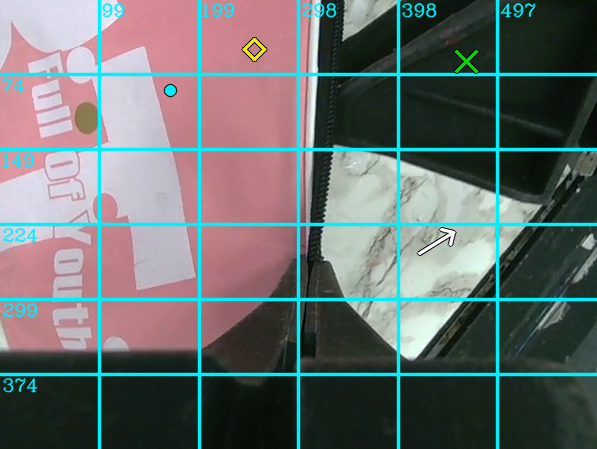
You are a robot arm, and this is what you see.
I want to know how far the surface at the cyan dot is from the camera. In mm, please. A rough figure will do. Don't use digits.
one hundred sixty-four millimetres

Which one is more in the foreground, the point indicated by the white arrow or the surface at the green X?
the surface at the green X

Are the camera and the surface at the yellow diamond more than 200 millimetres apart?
no

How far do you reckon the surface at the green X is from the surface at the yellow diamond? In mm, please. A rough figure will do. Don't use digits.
sixty-four millimetres

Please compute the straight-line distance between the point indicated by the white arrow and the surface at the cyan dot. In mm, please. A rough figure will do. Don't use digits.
two hundred eighty-four millimetres

